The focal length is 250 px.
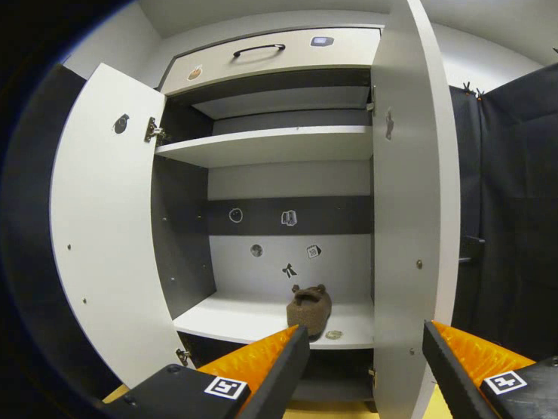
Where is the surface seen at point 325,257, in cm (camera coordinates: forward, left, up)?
(68.4, -13.2, -16.0)

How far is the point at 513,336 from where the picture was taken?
1.685 feet

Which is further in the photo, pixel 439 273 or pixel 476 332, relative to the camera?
pixel 476 332

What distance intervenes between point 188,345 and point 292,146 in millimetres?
616

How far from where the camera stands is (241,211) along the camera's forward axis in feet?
2.45

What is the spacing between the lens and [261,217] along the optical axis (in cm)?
73.1

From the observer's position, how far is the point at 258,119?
70.3cm

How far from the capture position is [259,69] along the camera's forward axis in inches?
16.26

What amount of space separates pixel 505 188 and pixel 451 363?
3.615 feet

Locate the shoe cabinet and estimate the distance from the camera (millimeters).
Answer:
(268, 146), 520 millimeters

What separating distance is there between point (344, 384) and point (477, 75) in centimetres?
177.8

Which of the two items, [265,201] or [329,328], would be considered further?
[265,201]

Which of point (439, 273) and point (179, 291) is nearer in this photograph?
point (439, 273)

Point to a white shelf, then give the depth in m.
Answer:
(252, 321), 0.522 m

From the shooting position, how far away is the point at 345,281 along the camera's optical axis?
66.8 cm

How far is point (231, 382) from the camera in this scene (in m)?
0.07

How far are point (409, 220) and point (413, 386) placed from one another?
0.18m

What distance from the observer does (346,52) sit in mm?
375

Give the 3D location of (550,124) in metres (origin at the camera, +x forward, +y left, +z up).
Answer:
(0.394, -0.930, 0.404)
